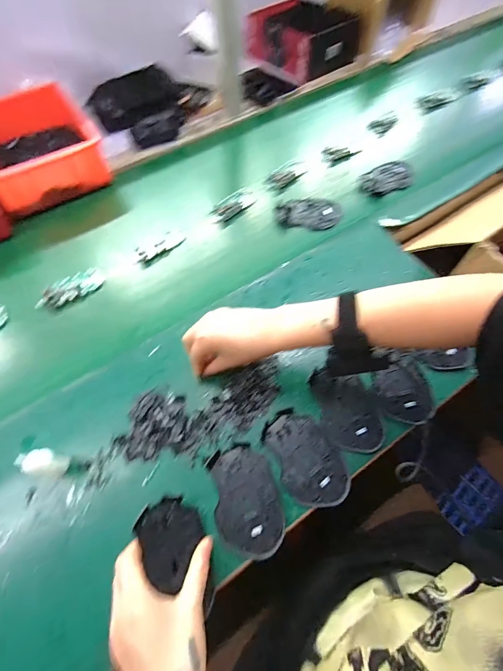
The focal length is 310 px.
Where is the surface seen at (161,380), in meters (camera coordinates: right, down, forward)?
(-0.121, 0.060, 0.422)

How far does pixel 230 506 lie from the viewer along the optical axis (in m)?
0.355

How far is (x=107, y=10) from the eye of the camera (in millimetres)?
682

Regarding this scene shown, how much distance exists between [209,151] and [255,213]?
26.0 cm

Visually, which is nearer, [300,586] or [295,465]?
[295,465]

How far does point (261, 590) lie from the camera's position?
1.412 feet

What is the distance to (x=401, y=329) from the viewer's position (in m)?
0.297

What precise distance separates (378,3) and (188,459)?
42.36 inches

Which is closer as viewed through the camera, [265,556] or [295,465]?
[265,556]

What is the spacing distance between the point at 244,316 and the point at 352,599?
34.3cm

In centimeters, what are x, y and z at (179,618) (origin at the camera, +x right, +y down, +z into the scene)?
(-6.2, 24.2, 26.9)

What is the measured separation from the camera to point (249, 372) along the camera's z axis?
422 millimetres

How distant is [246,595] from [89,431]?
0.306 m

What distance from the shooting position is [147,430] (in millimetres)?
388

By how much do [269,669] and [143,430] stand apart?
327 millimetres

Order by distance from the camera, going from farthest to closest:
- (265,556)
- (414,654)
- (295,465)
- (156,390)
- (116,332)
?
1. (116,332)
2. (156,390)
3. (295,465)
4. (265,556)
5. (414,654)

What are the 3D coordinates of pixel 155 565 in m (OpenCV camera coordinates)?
(-0.093, 0.223, 0.303)

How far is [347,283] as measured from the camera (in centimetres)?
49.3

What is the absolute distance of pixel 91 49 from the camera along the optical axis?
2.373 ft

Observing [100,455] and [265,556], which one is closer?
[265,556]

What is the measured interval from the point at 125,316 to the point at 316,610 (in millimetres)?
489

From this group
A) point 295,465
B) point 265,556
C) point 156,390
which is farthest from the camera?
point 156,390

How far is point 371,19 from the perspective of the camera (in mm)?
771
